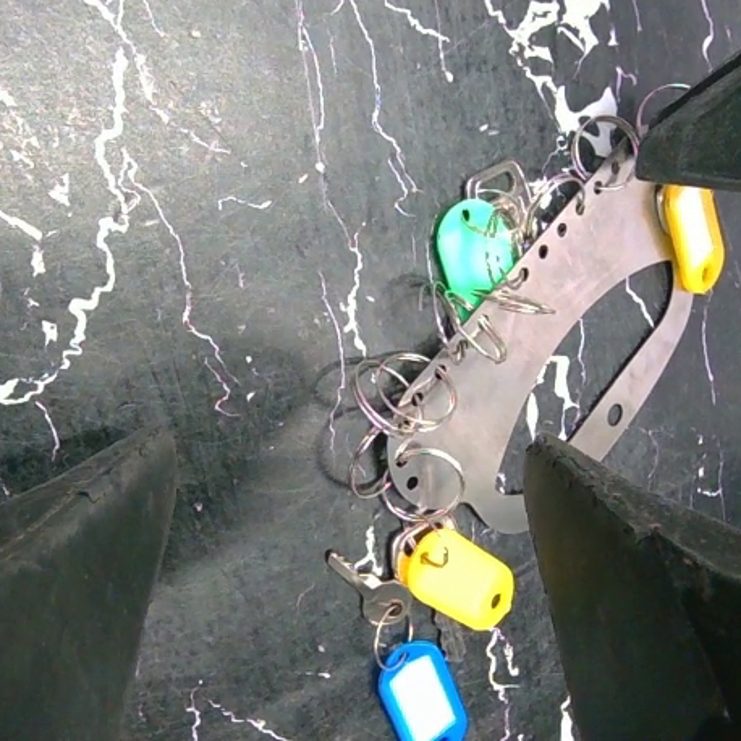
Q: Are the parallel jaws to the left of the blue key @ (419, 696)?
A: yes
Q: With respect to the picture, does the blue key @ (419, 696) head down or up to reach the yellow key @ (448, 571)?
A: up
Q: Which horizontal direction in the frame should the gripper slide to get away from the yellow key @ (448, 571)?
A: left
